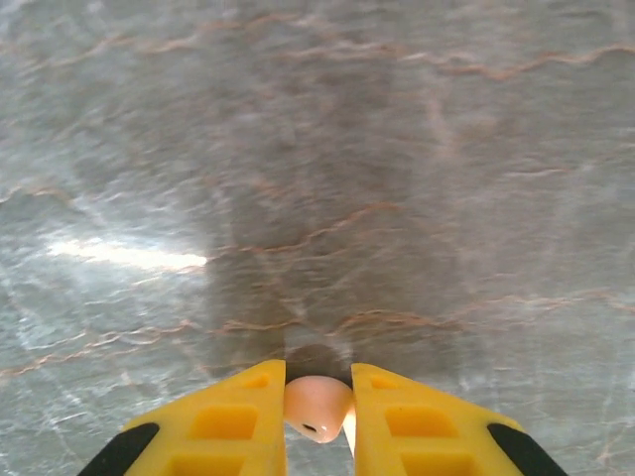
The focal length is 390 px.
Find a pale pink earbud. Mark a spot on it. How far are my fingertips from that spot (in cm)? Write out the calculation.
Where the fingertips would meet: pixel (323, 380), depth ~ 9.3 cm
Pale pink earbud: pixel (318, 402), depth ~ 8.9 cm
Ahead = object depth - fingertip depth = 8.9 - 9.3 = -0.4 cm
Right of the fingertips ~ -0.1 cm
Down from the fingertips ~ 0.3 cm
Straight-line distance = sqrt(ahead**2 + right**2 + down**2) = sqrt((-0.4)**2 + (-0.1)**2 + 0.3**2) = 0.5 cm
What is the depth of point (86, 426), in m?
0.100
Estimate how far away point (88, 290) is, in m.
0.083
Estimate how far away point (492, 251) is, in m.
0.083
